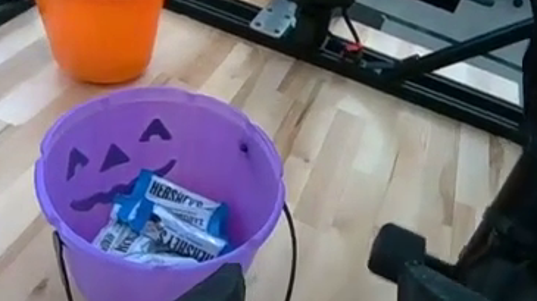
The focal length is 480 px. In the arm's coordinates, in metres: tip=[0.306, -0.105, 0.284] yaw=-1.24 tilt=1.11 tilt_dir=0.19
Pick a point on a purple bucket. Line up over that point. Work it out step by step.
Purple bucket: pixel (165, 129)
Where the gripper would land: below the picture
Offset right in the picture ≈ -0.062 m
Offset up in the picture ≈ 0.270 m
Picture right, in the arm's axes = (cos(yaw), sin(yaw)) = (cos(-1.24), sin(-1.24)) = (0.325, -0.946)
Picture up, in the arm's axes = (-sin(yaw), cos(yaw)) = (0.946, 0.325)
Move = offset right * picture right + offset up * picture up = -0.062 * (0.325, -0.946) + 0.270 * (0.946, 0.325) = (0.235, 0.146) m
New position = tip + move = (0.306, -0.105) + (0.235, 0.146) = (0.541, 0.041) m
Length of the move = sqrt(0.235^2 + 0.146^2) = 0.277 m
Lined up already (within 0.02 m)? 0.277 >= 0.02, so no
